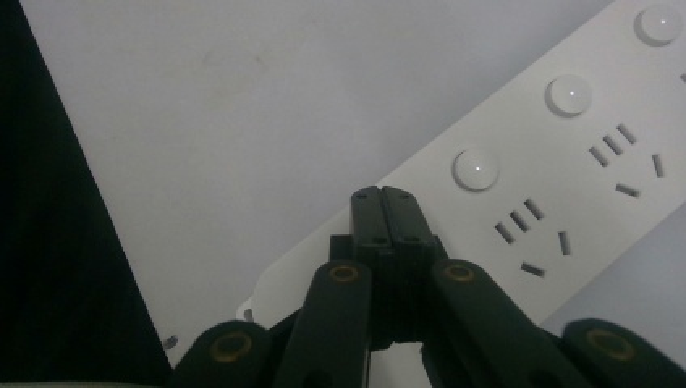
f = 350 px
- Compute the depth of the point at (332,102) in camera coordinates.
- 0.153 meters
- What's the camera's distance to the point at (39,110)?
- 0.162 meters
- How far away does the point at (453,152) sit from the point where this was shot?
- 0.118 meters
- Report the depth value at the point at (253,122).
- 0.152 meters
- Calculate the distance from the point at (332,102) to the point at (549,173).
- 0.088 meters
